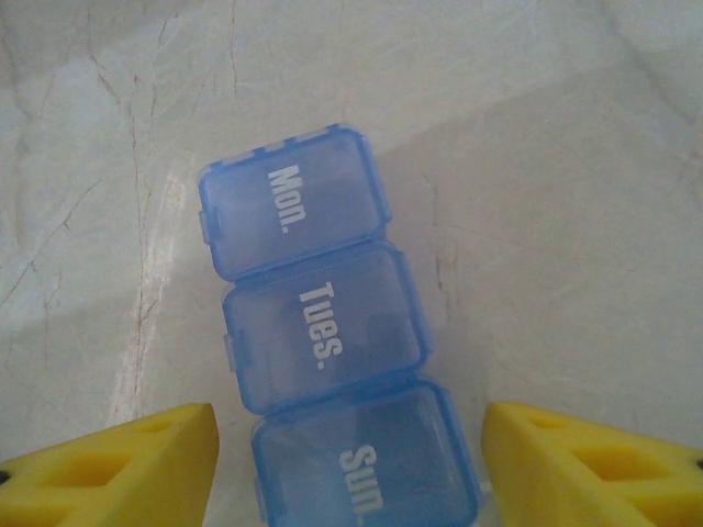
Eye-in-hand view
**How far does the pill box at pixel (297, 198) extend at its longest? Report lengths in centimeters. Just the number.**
4.1

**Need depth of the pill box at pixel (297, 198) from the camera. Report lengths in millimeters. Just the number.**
95

